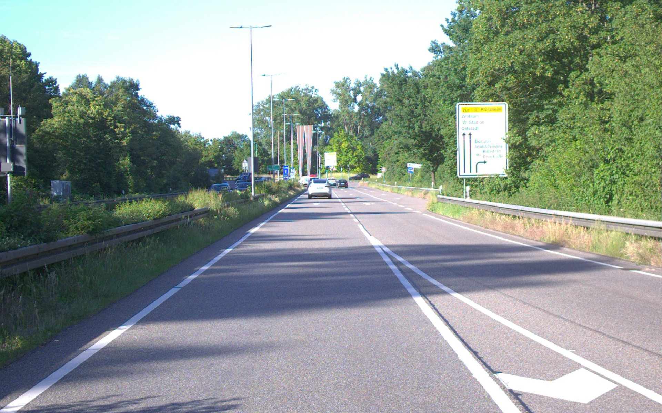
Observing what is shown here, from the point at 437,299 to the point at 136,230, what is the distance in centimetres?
795

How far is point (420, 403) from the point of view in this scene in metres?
8.44

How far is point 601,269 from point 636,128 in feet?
43.0

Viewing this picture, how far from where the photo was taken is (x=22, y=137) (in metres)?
61.2

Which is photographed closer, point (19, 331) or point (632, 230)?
point (19, 331)

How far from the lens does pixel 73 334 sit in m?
12.4

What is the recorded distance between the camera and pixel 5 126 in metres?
65.5

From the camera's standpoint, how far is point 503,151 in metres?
51.2

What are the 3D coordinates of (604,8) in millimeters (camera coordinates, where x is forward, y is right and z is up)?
(51096, 11928, 8334)

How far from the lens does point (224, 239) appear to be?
30730 mm

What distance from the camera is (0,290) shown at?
42.3ft

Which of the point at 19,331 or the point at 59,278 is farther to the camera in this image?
the point at 59,278

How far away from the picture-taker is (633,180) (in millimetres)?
33075

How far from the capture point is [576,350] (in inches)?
439

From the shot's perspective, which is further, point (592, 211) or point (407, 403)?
point (592, 211)

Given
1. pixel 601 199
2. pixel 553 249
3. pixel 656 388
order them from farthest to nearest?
pixel 601 199 → pixel 553 249 → pixel 656 388

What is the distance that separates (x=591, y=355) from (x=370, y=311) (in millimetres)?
4064

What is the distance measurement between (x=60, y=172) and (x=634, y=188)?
52.0 metres

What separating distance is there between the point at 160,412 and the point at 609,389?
11.3 feet

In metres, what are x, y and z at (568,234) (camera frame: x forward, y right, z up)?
(28.80, 5.83, -0.79)

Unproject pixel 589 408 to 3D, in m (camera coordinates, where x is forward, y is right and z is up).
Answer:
(8.29, 1.83, -1.44)

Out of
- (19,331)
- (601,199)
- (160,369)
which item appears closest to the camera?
(160,369)

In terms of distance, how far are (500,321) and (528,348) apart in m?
2.14
